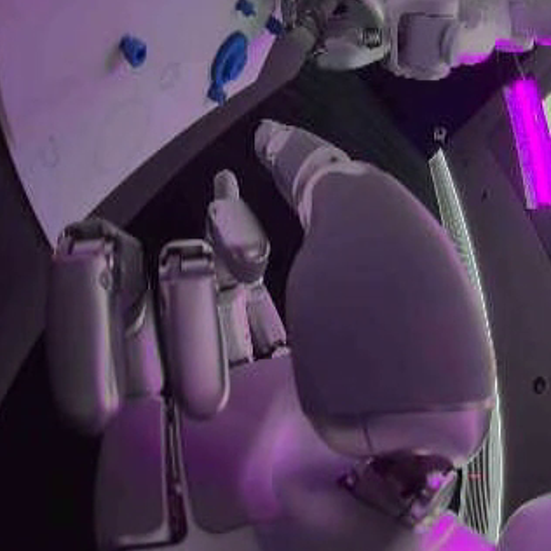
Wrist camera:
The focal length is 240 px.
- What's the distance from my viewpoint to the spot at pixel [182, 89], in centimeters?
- Roughly 20.5 cm.
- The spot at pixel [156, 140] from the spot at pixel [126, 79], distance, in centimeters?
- Approximately 10.5 cm.
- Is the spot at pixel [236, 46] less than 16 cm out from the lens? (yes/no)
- No
